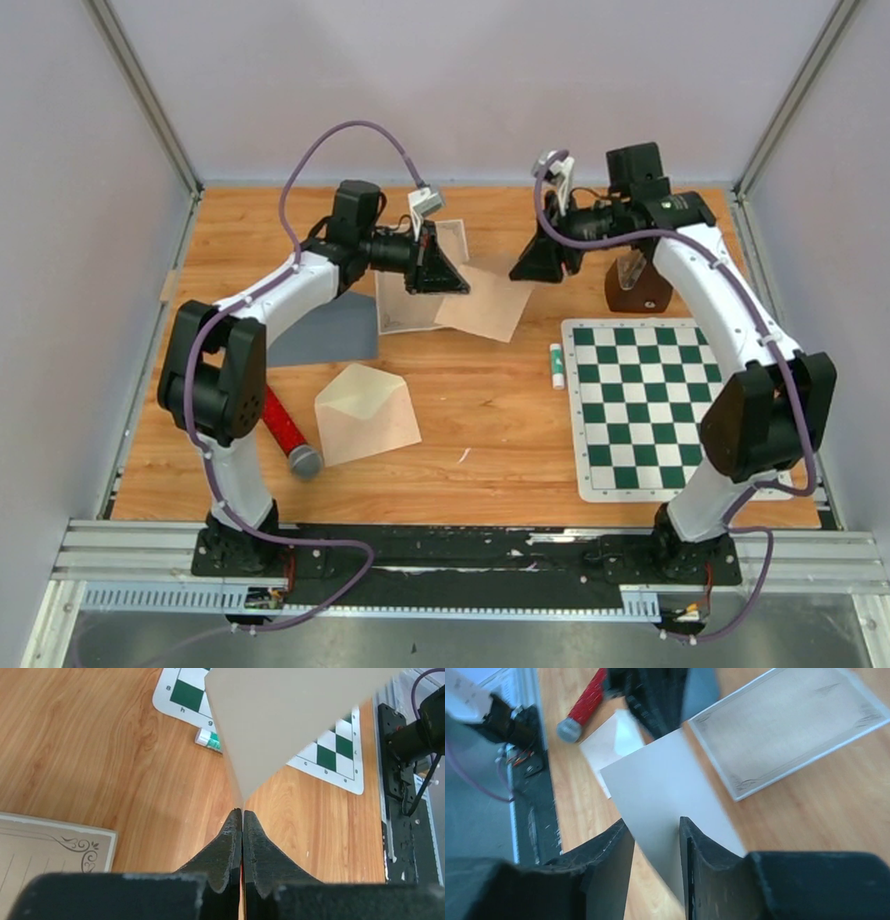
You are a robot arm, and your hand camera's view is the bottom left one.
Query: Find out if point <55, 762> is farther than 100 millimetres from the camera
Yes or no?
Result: yes
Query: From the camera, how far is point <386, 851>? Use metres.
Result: 0.441 metres
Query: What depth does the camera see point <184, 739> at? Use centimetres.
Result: 36.2 centimetres
